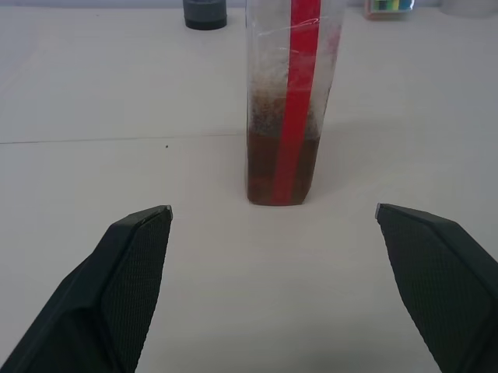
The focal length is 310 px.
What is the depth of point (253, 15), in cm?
12.7
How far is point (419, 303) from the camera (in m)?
0.079
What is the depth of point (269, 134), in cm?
16.8
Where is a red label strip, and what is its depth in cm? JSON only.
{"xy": [305, 11], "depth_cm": 12.4}
